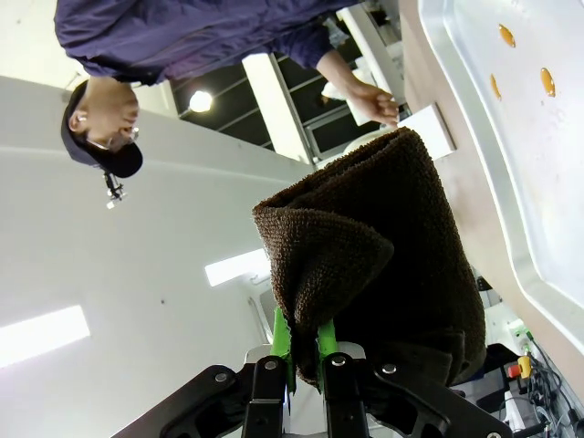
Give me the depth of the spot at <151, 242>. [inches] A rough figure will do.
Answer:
91 inches
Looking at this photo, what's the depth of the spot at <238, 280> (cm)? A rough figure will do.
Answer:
317 centimeters
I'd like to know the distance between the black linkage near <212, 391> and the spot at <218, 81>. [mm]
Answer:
7078 millimeters
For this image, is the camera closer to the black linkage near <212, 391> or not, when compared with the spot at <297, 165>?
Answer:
Yep
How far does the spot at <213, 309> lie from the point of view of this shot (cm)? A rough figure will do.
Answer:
270 centimeters
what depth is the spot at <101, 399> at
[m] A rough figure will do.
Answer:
1.52 meters
